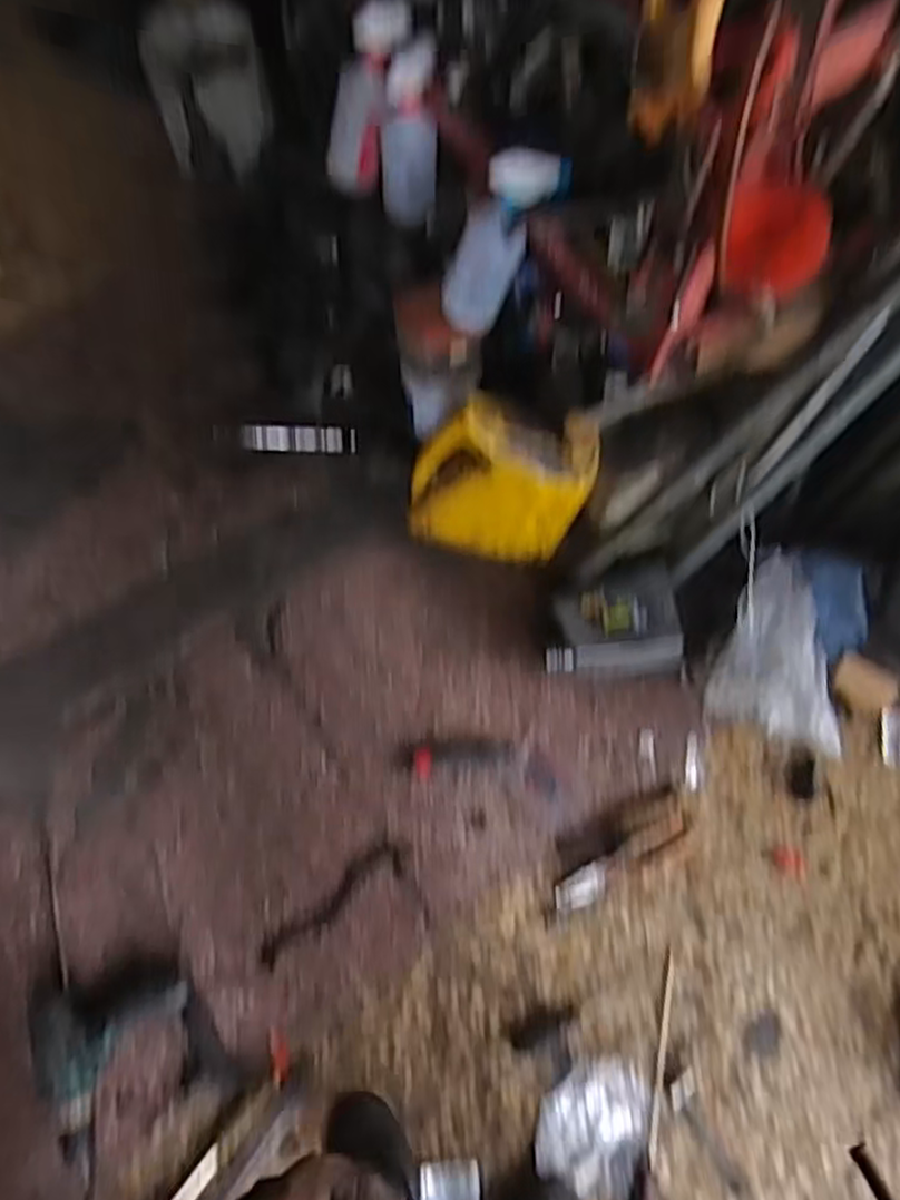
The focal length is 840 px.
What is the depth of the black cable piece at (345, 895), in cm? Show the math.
Endpoints: (259, 946), (408, 855)
Physical size ≈ 23.2 cm
Size in pixels = √((408 − 259)² + (946 − 855)²) = 175 px
Distance from the camera = focal length × physical size / size in pixels = 840 × 23.2 / 175 = 111.4 cm
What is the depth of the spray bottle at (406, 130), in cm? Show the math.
Endpoints: (412, 39), (411, 229)
Physical size ≈ 24.7 cm
Size in pixels = √((412 − 411)² + (229 − 39)²) = 190 px
Distance from the camera = focal length × physical size / size in pixels = 840 × 24.7 / 190 = 109.2 cm
